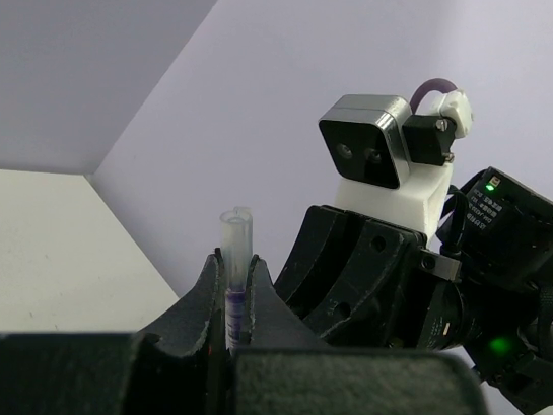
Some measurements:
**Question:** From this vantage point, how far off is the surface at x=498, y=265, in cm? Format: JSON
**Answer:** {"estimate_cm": 22.0}

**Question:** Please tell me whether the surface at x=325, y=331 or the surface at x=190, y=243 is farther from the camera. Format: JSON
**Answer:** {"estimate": "surface at x=190, y=243"}

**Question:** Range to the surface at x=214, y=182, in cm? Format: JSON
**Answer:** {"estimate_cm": 78.7}

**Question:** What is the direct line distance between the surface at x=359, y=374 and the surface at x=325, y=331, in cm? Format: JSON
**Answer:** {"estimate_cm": 13.8}

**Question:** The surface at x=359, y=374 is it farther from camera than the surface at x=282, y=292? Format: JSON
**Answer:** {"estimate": false}

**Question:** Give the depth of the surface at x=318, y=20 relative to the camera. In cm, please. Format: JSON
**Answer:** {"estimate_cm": 71.2}

